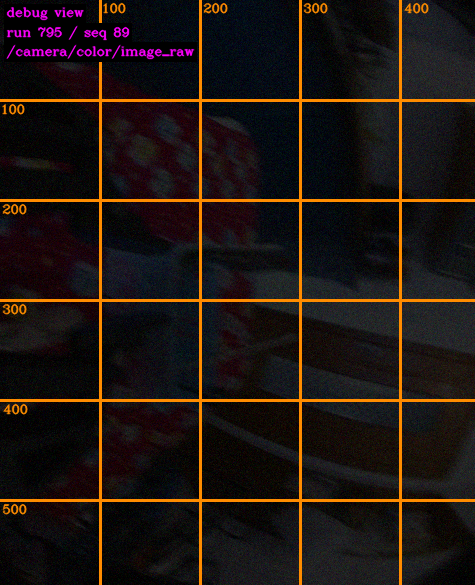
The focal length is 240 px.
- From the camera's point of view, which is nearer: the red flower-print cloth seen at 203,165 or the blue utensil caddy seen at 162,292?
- the blue utensil caddy
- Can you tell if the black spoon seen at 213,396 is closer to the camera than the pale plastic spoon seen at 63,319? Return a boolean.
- false
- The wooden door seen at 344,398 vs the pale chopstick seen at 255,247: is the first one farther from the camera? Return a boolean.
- true
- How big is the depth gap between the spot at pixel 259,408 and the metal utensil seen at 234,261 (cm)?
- 126.7 centimeters
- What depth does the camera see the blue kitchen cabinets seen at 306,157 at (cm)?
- 63.7 centimeters
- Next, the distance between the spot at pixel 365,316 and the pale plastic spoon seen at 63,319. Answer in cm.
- 157.6 centimeters
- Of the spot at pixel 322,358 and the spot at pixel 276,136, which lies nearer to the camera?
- the spot at pixel 276,136
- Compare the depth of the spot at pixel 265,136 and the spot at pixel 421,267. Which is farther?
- the spot at pixel 421,267
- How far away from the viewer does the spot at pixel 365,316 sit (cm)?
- 138.1 centimeters
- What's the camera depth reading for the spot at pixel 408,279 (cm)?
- 130.6 centimeters
